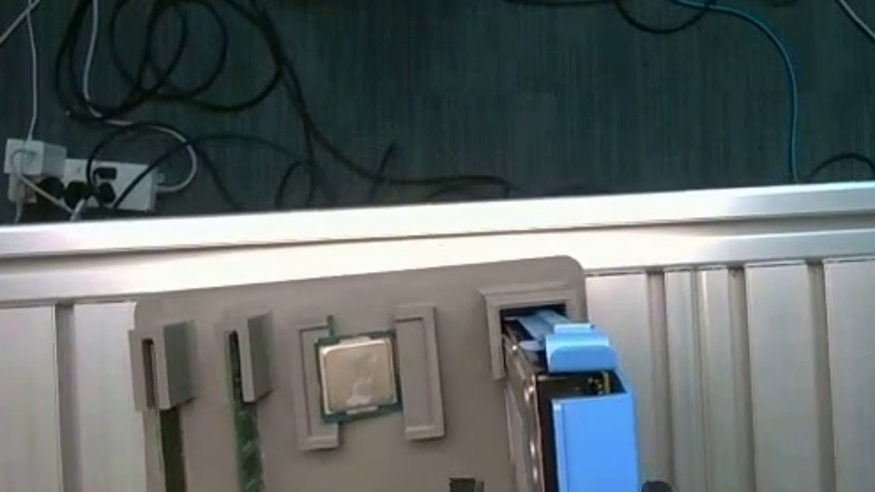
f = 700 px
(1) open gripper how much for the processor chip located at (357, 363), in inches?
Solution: I'd put it at 1.3 inches.
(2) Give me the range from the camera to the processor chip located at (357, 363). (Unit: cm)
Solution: I'd say 31.1 centimeters.
